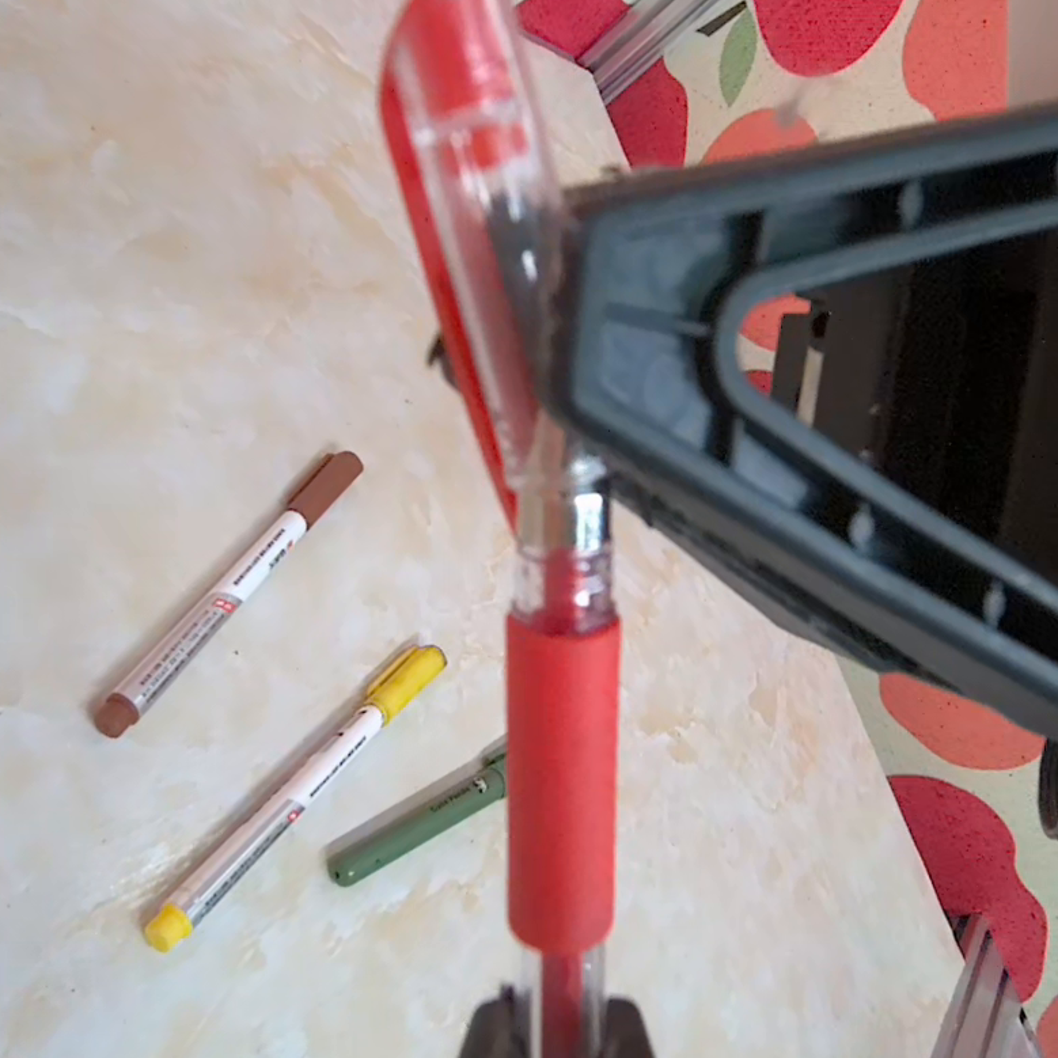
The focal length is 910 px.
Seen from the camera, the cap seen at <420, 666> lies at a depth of 35.2 cm.
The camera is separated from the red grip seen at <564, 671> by 7.9 cm.
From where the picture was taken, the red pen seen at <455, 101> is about 6.3 cm away.
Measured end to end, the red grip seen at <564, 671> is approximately 2.8 cm.
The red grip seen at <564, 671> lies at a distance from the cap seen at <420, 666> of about 28.0 cm.
